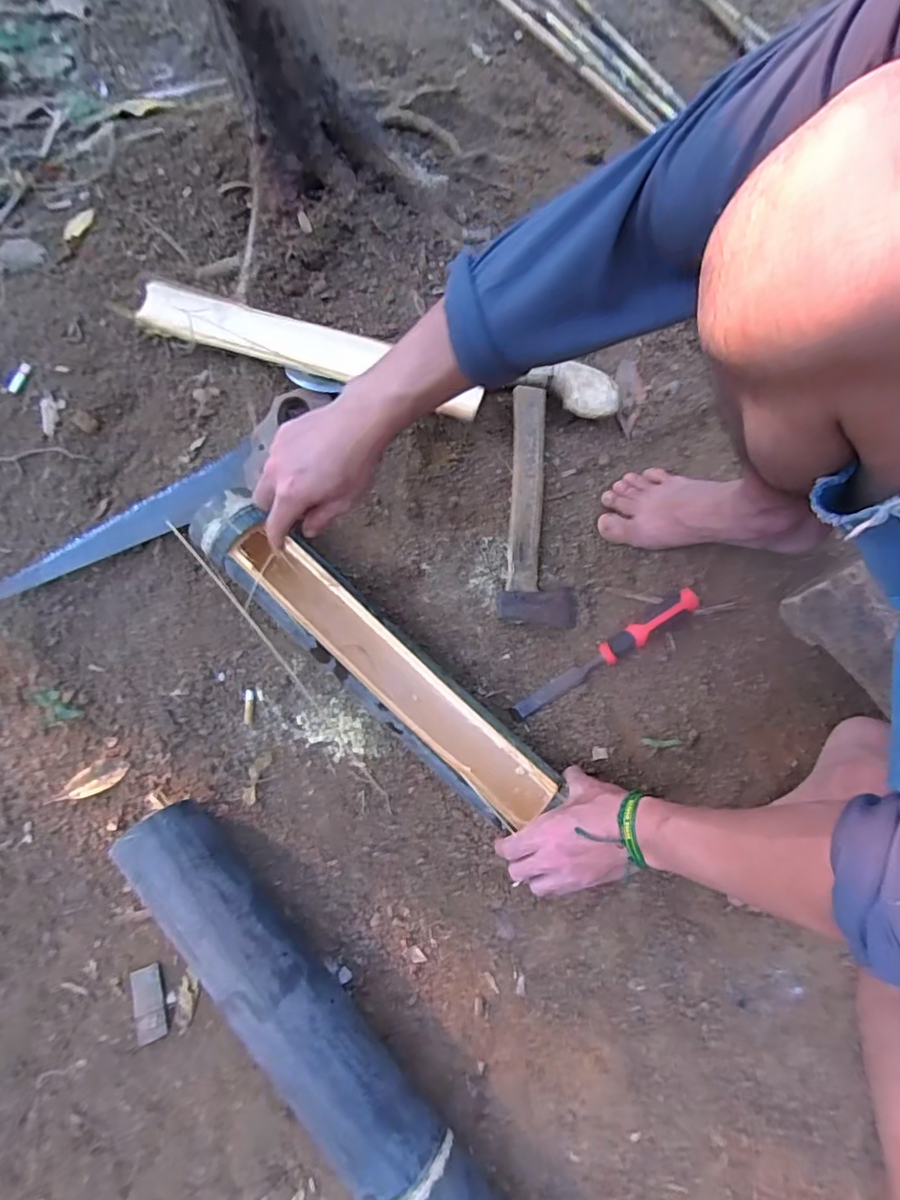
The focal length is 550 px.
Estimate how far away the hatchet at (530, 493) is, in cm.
61.8
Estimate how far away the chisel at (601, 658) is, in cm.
60.5
